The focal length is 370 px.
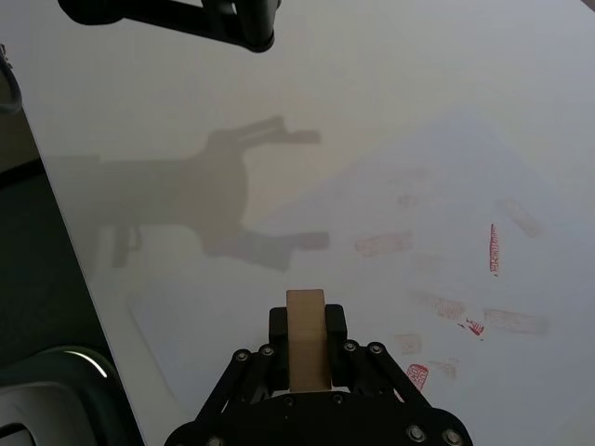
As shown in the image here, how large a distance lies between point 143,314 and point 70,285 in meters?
0.954

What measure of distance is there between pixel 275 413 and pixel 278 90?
26.1 cm

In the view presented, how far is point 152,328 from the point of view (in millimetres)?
238

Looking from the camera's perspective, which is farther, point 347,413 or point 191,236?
point 191,236

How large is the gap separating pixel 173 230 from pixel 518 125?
0.937 ft

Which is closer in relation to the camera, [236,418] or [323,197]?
[236,418]

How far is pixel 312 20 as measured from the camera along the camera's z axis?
1.108 ft

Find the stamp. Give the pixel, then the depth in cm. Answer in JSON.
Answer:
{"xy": [306, 339], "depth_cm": 16.3}

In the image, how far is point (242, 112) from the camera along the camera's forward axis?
0.300 metres

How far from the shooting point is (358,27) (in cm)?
33.5

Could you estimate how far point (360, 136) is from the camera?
294 millimetres

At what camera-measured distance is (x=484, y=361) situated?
234mm

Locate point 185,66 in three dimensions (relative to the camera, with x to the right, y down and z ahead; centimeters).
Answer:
(-9.6, -13.6, 31.6)

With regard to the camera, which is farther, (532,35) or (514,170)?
(532,35)

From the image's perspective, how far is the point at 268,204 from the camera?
271 mm

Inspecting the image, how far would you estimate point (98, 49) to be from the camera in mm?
320

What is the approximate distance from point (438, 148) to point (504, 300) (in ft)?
0.407

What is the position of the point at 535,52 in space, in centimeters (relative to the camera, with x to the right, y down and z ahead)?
(21.4, -15.3, 32.3)
